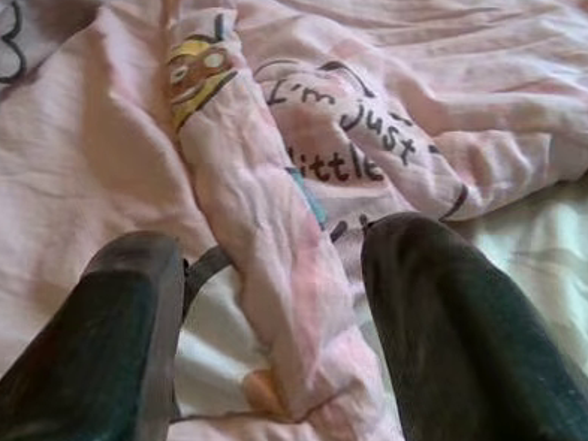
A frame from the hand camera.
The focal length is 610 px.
Please report the distance between the lens and point x=241, y=232. Reply in plain English.
=> Roughly 9.9 inches from the viewpoint.
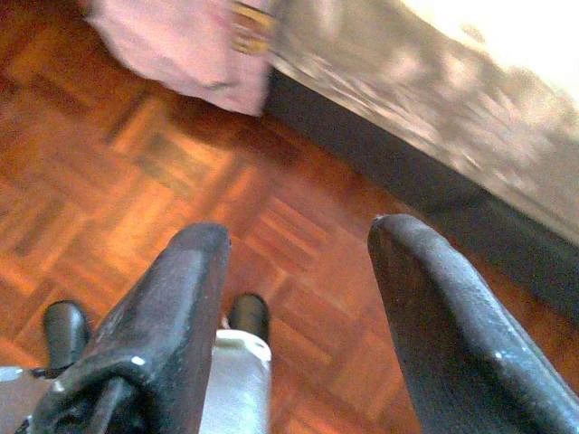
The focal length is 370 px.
Please report the distance between the lens and point x=304, y=282. Reply in plain English.
=> Roughly 26.3 inches from the viewpoint.
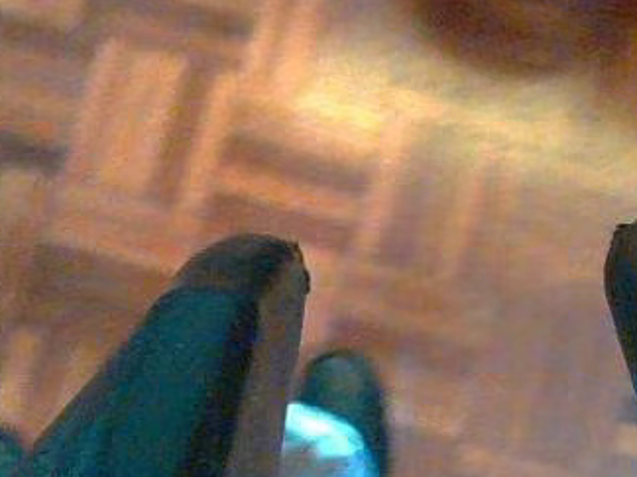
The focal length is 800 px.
Please report the distance between the lens and point x=240, y=265. Reply in plain English.
=> Roughly 3.4 inches from the viewpoint.
